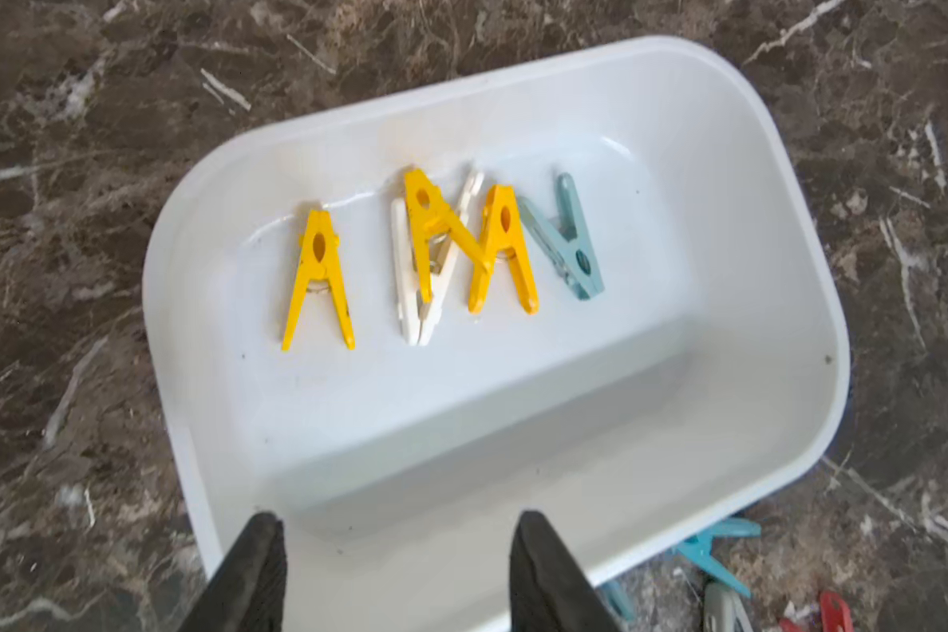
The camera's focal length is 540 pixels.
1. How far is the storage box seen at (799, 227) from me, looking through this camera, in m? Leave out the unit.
0.211
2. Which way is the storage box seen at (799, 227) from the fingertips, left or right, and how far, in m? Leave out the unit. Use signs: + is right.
0.160
